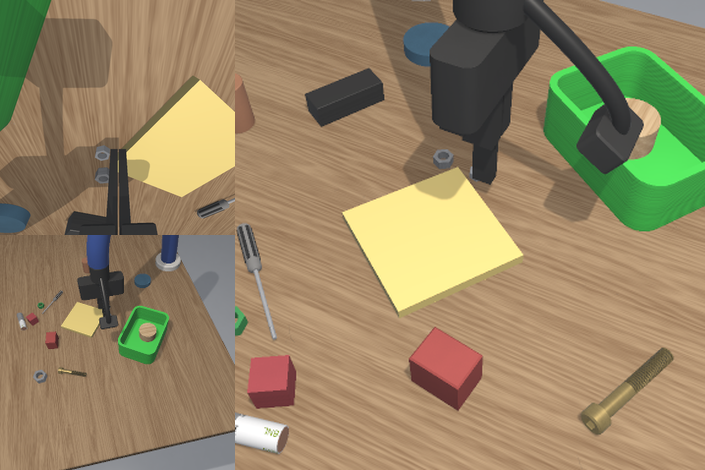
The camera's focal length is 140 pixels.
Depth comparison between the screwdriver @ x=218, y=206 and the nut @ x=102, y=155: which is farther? That's the screwdriver.
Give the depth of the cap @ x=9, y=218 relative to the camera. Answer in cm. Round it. It's about 18 centimetres away.
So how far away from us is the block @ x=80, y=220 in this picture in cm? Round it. Approximately 20 centimetres.
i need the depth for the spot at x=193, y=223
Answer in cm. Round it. Roughly 24 centimetres.
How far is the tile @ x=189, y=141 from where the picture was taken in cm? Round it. 12 centimetres or so.
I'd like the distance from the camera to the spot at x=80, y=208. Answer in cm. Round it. The spot at x=80, y=208 sits about 20 centimetres away.
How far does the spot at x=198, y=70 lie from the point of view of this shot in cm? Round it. Close to 9 centimetres.
